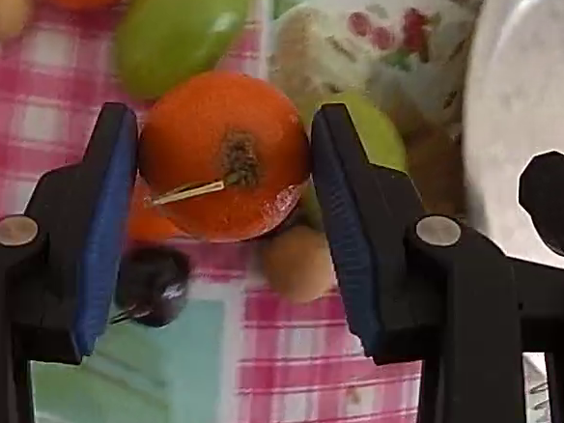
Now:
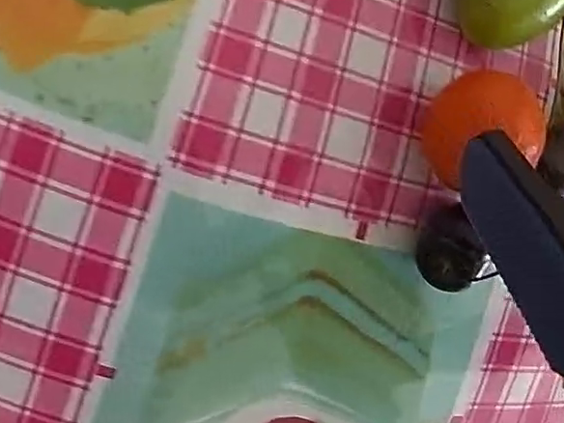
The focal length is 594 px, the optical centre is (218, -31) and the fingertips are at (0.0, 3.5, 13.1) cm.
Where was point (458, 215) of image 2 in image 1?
[140, 260]
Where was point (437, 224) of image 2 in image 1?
[123, 270]
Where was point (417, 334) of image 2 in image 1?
[146, 365]
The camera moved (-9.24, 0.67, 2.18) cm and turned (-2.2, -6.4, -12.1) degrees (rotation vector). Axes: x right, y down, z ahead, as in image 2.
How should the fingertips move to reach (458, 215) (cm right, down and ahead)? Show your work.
Same point in image 1: (140, 260)
Lens distortion: too large to triangulate
Estimated depth ≈ 14.6 cm
Right of the camera ≈ 6.7 cm
Down from the camera ≈ 6.8 cm
From the fingertips = (right, down, depth) − fingertips = (6.7, 6.8, 14.6) − (0.0, 3.5, 13.1) = (6.7, 3.3, 1.5) cm
Between the fingers? no
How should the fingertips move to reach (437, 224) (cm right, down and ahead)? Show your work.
Same point in image 1: (123, 270)
Lens distortion: too large to triangulate
Estimated depth ≈ 14.8 cm
Right of the camera ≈ 6.1 cm
Down from the camera ≈ 7.2 cm
From the fingertips = (right, down, depth) − fingertips = (6.1, 7.2, 14.8) − (0.0, 3.5, 13.1) = (6.1, 3.7, 1.7) cm
Between the fingers? no
